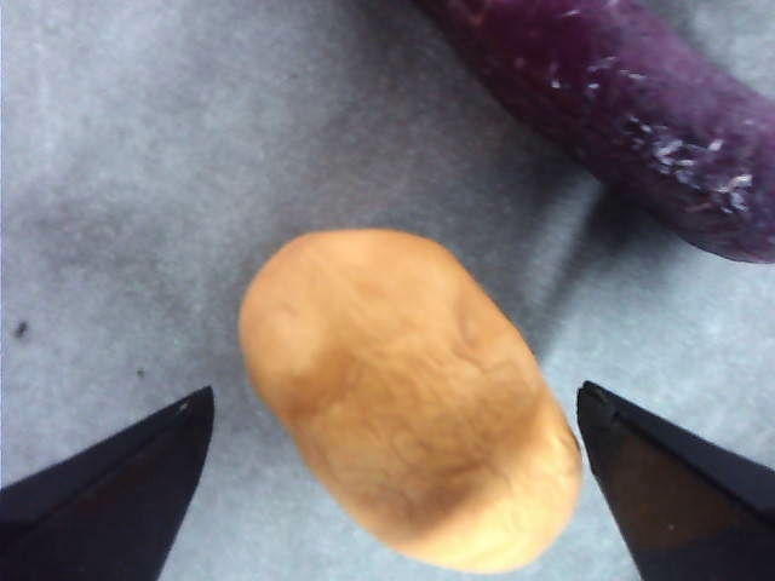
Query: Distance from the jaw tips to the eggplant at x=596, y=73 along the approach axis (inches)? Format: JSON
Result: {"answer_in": 1.0}
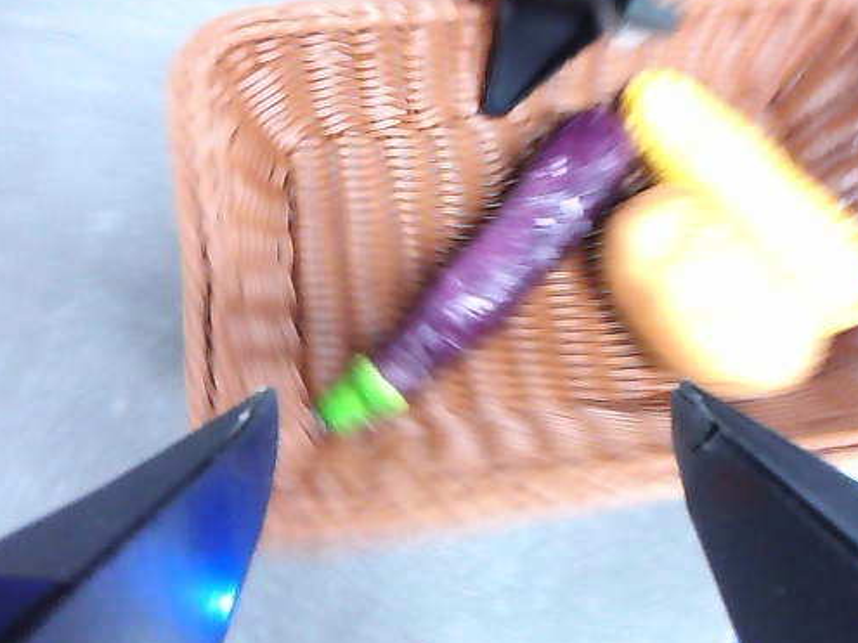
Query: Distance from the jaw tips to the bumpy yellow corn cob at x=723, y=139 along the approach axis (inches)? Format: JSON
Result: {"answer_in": 9.3}
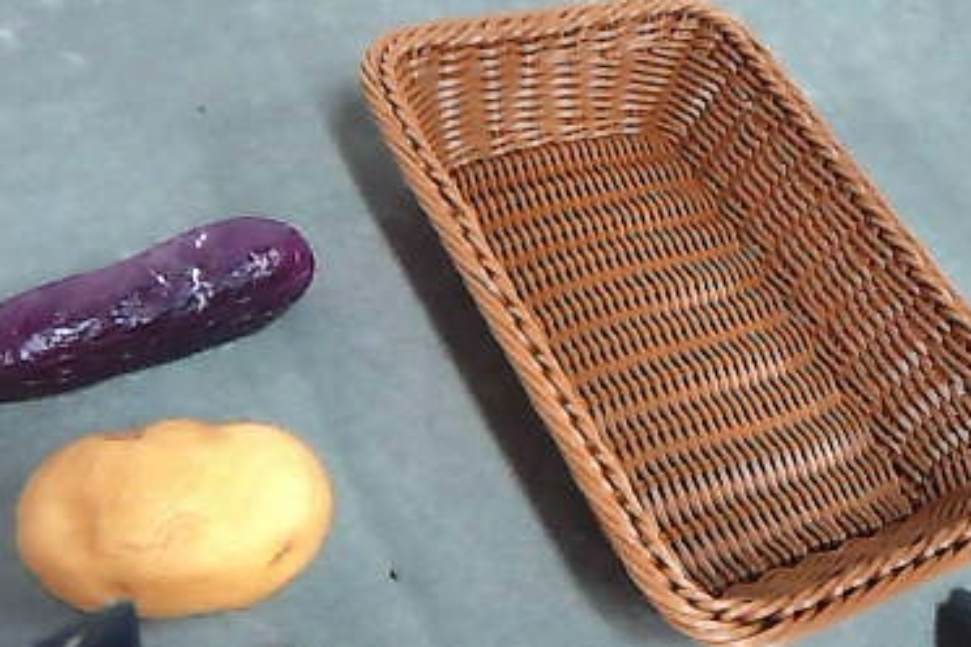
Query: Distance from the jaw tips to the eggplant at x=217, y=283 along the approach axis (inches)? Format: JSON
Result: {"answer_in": 12.0}
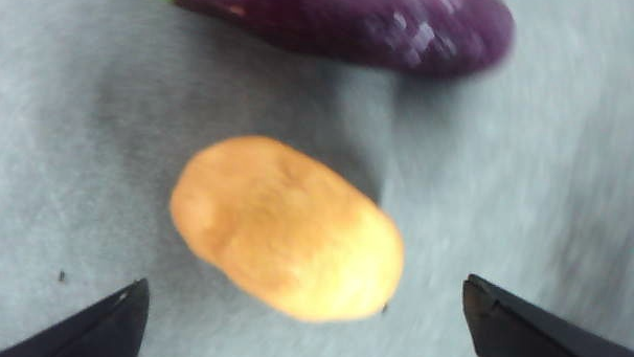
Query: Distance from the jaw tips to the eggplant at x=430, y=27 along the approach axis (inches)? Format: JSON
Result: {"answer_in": 3.7}
